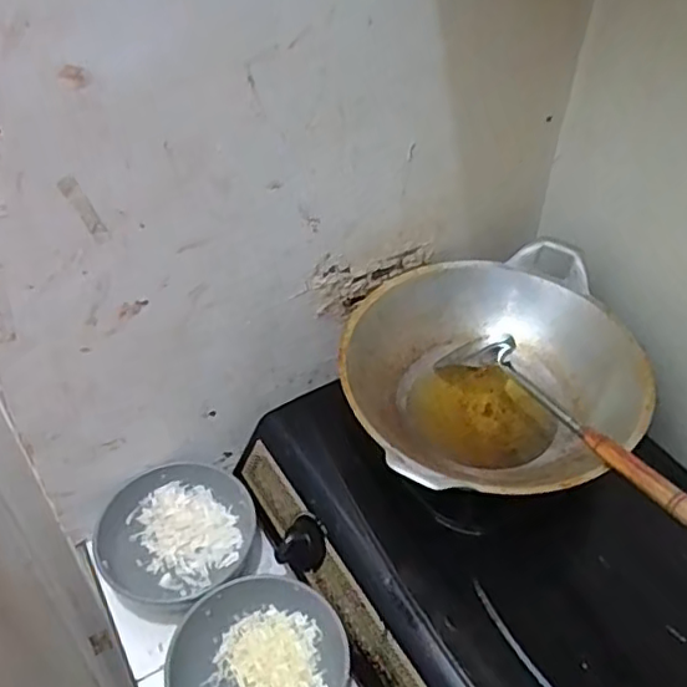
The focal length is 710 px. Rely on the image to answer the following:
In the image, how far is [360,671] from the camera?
64.7cm

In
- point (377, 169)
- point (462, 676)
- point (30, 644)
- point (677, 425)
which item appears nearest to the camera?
point (462, 676)

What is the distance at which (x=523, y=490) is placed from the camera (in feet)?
1.953

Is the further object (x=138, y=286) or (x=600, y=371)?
(x=600, y=371)

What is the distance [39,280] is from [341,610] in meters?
0.402

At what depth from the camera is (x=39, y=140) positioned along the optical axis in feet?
1.657

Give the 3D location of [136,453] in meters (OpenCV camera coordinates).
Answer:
(-0.220, 0.117, 0.752)

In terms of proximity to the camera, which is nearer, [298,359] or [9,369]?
[9,369]

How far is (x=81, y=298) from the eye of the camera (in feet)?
1.968

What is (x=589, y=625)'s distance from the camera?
682 millimetres

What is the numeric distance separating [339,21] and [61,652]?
3.169 ft

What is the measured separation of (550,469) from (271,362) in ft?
1.019

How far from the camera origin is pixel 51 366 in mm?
626

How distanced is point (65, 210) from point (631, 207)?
576 mm

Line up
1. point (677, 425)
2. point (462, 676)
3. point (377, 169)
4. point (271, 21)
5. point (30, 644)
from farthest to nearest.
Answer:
point (30, 644), point (677, 425), point (377, 169), point (462, 676), point (271, 21)

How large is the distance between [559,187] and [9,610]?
882mm

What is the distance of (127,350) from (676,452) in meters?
0.580

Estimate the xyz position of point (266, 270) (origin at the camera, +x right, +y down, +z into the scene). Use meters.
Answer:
(-0.074, -0.071, 0.686)

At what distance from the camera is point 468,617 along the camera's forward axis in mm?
628

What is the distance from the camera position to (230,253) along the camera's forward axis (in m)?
0.652

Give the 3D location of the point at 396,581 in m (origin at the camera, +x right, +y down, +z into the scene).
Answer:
(0.049, 0.219, 0.651)

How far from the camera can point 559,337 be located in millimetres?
764

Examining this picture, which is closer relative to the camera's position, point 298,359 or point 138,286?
point 138,286
